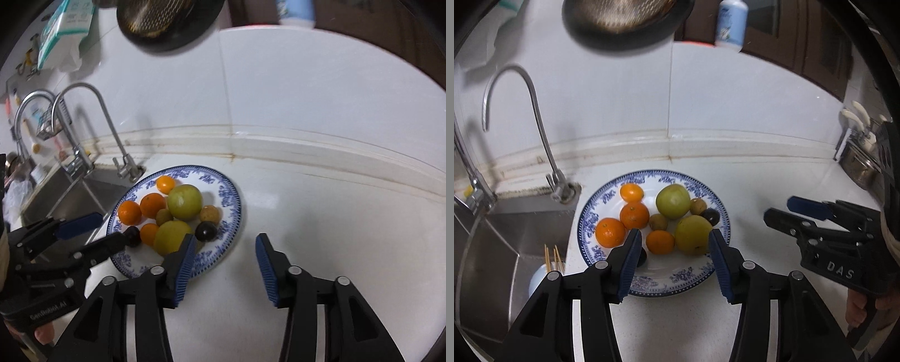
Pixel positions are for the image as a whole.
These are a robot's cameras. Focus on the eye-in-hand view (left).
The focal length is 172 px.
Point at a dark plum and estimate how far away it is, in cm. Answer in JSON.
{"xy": [205, 231], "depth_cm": 19.2}
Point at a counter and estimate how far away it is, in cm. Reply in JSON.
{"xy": [334, 223], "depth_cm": 20.3}
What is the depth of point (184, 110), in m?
0.315
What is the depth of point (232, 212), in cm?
22.7
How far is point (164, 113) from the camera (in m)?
0.332
